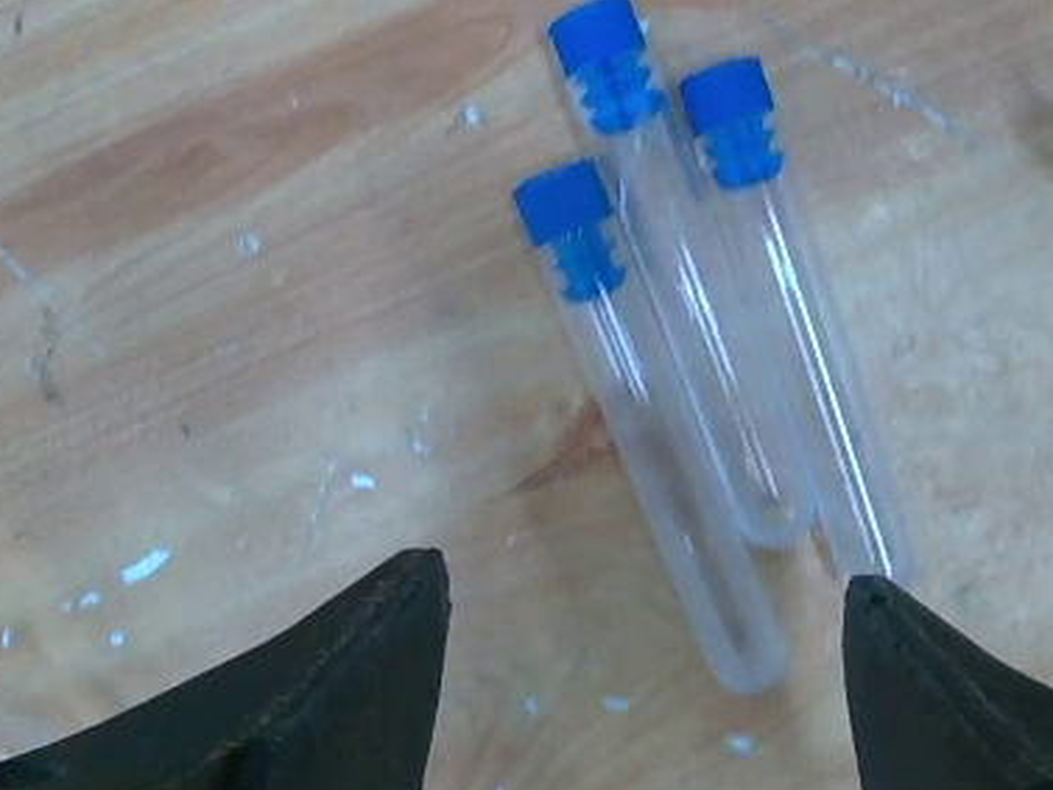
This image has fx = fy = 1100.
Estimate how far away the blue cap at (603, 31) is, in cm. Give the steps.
Actual size: about 1.3 cm
Edge pixels: (554, 49), (638, 19)
Size in pixels = sqrt((638 - 554)^2 + (49 - 19)^2) = 89 px
Distance from the camera = focal length * actual size / size in pixels = 1100 * 1.3 / 89 = 16.1 cm
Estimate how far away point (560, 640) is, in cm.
17.7
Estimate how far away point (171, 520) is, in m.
0.174
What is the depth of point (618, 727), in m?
0.180
